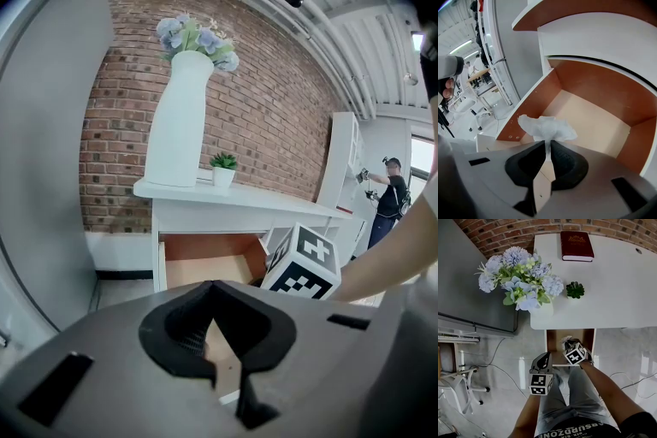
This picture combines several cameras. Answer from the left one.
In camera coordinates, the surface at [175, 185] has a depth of 19 centimetres.
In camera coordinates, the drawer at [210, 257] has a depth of 40 centimetres.
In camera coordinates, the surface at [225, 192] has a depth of 25 centimetres.
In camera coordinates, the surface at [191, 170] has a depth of 20 centimetres.
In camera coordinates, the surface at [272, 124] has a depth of 84 centimetres.
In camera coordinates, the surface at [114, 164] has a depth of 53 centimetres.
